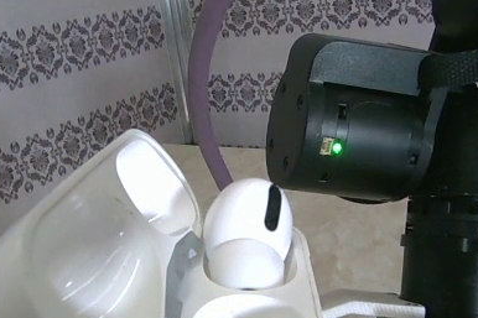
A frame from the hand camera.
**Question:** Is the list [the white earbud at (249,219), the lid] already sorted by image x from largest to smallest, with x growing rightward?
**Answer:** yes

**Question:** To stop the white earbud at (249,219) from being pushed sideways into the lid, which side of the white earbud at (249,219) should a stopper go on, left or right, as the camera sees it?
**Answer:** left

